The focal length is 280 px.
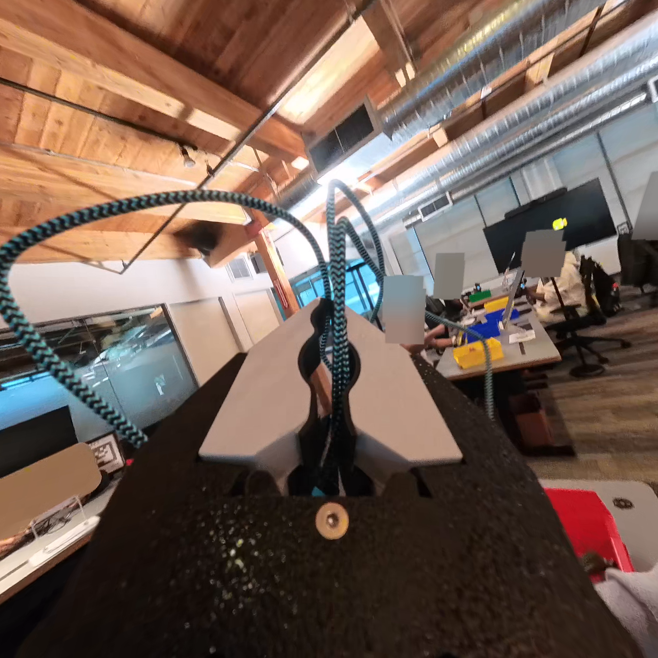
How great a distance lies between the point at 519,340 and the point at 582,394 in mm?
838

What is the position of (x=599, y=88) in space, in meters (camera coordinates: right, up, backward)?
(3.607, 3.201, -3.681)

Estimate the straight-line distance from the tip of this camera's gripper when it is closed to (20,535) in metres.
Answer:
2.130

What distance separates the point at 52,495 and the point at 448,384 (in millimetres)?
1741

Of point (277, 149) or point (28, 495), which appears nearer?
point (28, 495)

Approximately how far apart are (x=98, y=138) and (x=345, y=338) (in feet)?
10.925

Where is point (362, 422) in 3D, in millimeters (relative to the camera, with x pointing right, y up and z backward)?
(9, -24, -72)

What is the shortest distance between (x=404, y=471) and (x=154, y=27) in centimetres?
278.0

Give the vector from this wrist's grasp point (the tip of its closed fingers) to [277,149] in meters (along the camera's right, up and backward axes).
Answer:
(-0.509, 1.769, -2.588)

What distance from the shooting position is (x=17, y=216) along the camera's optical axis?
275.4cm

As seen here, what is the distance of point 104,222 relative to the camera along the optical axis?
335.3 centimetres

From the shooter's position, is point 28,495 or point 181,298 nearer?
point 28,495

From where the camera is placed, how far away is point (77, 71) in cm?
148.3

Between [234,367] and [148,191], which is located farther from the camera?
[148,191]

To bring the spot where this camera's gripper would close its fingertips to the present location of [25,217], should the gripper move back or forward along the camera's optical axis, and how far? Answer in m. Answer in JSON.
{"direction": "forward", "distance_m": 2.657}

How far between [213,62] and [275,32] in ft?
1.657

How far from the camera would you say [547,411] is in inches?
88.35

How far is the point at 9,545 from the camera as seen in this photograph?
4.300 feet

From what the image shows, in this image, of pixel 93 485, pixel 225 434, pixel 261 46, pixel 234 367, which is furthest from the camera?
pixel 261 46

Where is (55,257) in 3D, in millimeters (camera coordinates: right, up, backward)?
(-3039, 792, -3062)

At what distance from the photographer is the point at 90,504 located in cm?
153.0

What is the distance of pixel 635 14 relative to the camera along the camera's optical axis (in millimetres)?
3310

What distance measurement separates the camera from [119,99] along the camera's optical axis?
2.057 meters

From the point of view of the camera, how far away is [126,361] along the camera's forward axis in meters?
3.469

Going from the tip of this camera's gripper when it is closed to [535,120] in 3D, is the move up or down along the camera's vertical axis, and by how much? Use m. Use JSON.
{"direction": "up", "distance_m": 2.838}

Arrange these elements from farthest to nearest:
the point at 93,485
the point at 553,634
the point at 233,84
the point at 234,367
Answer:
the point at 233,84 > the point at 93,485 > the point at 234,367 > the point at 553,634

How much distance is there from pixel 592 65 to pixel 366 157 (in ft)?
10.450
